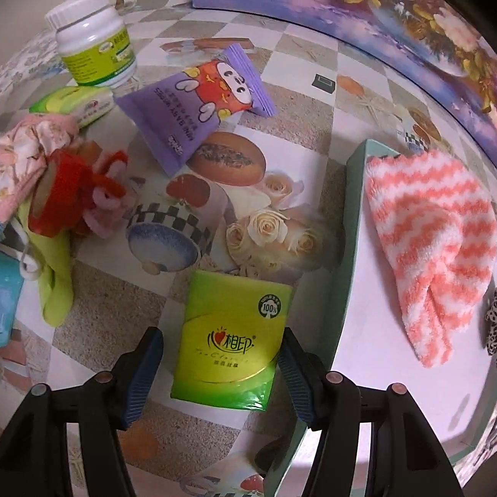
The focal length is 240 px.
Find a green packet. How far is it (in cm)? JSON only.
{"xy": [234, 316], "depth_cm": 9.9}
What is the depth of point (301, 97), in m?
0.142
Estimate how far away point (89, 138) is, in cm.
14.0
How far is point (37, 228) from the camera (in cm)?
10.4
